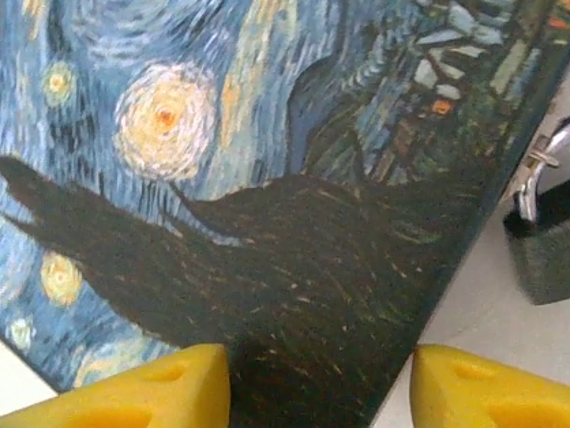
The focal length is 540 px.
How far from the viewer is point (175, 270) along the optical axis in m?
0.11

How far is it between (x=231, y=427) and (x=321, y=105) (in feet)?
0.20

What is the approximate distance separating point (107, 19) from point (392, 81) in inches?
2.46

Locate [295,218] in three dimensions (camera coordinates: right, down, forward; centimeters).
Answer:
(0.2, 0.1, 9.6)

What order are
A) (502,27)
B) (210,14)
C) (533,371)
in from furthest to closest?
(533,371) → (210,14) → (502,27)

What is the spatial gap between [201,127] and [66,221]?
38 mm

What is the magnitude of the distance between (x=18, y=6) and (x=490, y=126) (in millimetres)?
106

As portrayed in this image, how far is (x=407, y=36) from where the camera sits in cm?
8.6

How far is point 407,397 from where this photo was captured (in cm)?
16.2

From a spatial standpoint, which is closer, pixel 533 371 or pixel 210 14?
pixel 210 14

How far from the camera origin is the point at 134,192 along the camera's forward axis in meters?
0.11

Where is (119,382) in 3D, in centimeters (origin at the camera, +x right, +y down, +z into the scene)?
(-2.4, 2.4, 8.0)

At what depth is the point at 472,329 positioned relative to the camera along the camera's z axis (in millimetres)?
153

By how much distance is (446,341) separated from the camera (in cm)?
15.6

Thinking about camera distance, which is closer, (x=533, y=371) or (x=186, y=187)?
(x=186, y=187)

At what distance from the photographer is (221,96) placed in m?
0.10

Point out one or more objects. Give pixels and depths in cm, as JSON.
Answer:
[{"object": "blue swirl-painted box", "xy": [250, 100], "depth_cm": 9.8}]

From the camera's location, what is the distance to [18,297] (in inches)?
4.82
